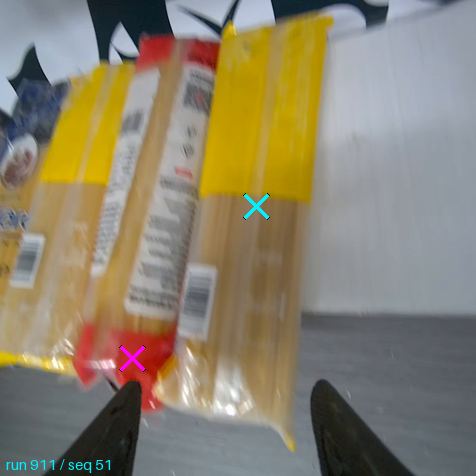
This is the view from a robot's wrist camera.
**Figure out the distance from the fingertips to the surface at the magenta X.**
0.084 meters.

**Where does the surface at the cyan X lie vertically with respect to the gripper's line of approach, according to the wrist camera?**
Up: 0.032 meters.

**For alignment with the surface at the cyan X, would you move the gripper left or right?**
Right.

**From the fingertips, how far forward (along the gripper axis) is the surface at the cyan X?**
0.091 meters.

